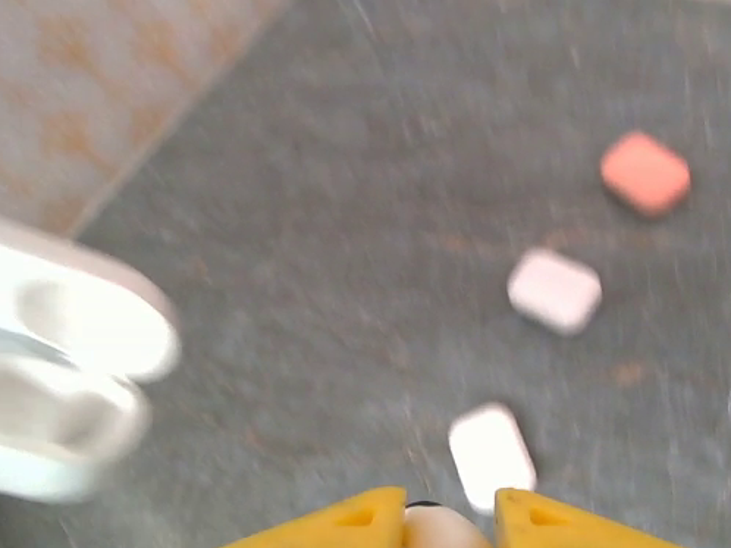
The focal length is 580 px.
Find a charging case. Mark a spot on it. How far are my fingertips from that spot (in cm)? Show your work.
Where the fingertips would meet: pixel (454, 513), depth ≈ 9.3 cm
Charging case: pixel (62, 420), depth ≈ 11.3 cm
Ahead = object depth − fingertip depth = 11.3 − 9.3 = 2.0 cm
Right of the fingertips ≈ -7.8 cm
Down from the fingertips ≈ -1.1 cm
Distance = √(ahead² + right² + down²) = √(2.0² + (-7.8)² + (-1.1)²) = 8.1 cm
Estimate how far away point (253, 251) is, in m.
0.503
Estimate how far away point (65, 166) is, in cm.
63.1
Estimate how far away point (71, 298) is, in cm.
10.9
